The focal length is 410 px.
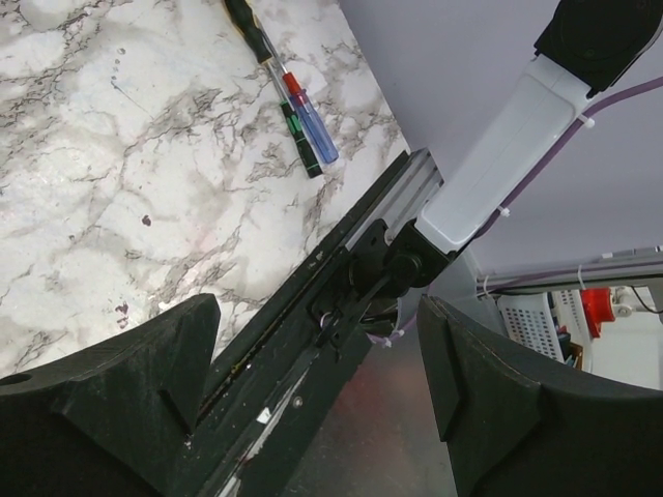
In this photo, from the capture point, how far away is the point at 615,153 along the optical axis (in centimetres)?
57.8

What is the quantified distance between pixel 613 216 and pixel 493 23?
13.75 inches

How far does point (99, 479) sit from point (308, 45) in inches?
22.52

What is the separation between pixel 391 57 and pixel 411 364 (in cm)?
48.4

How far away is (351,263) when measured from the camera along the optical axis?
52.6 cm

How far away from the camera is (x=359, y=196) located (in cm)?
58.3

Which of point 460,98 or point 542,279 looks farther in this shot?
point 542,279

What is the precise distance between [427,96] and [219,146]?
39.0cm

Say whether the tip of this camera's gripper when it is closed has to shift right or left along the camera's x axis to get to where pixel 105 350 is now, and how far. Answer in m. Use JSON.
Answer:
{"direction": "left", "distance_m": 0.046}

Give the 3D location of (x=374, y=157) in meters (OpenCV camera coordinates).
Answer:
(0.060, -0.146, 0.621)

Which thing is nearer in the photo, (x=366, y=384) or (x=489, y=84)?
(x=366, y=384)

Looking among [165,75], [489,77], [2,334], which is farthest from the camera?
[489,77]

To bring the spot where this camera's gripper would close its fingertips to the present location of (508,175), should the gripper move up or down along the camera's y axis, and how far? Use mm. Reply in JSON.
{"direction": "up", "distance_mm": 89}

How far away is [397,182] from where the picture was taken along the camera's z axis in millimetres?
659

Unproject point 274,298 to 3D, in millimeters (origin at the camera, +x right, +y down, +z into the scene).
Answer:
(-68, 50, 451)

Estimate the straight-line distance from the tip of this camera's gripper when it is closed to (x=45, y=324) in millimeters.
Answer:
254

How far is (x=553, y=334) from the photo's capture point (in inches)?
29.77

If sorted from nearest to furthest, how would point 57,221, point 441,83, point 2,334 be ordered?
point 2,334
point 57,221
point 441,83

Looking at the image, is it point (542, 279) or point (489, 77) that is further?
point (542, 279)

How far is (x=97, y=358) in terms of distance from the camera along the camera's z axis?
86 mm

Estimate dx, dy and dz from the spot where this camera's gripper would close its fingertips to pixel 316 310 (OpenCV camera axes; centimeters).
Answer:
(-1.5, 4.8, 33.4)

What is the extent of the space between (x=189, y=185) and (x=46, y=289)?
0.15 meters

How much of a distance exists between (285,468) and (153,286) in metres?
0.23

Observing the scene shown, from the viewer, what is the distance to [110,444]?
0.08 m

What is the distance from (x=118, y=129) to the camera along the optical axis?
35.2 centimetres

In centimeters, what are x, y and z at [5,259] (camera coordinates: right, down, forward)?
(-23.3, 0.4, 28.3)

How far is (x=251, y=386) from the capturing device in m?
0.41
